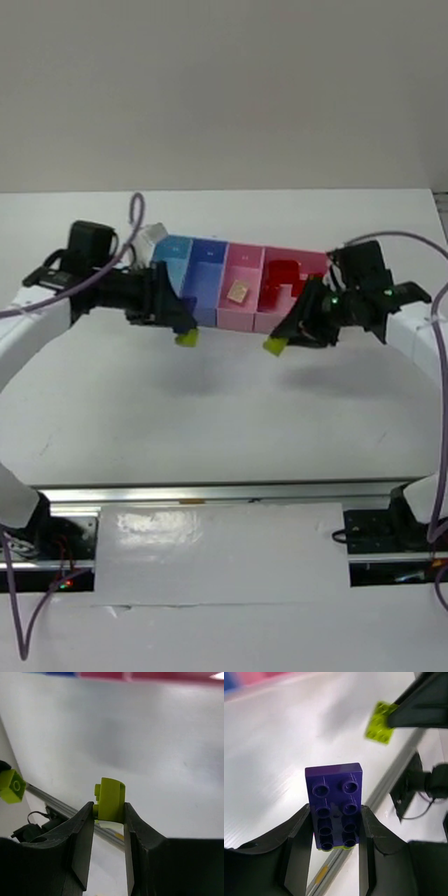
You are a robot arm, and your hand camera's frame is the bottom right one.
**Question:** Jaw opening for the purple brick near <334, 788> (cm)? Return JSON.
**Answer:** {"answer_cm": 3.1}

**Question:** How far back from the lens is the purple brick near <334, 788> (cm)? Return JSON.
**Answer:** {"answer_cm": 11.2}

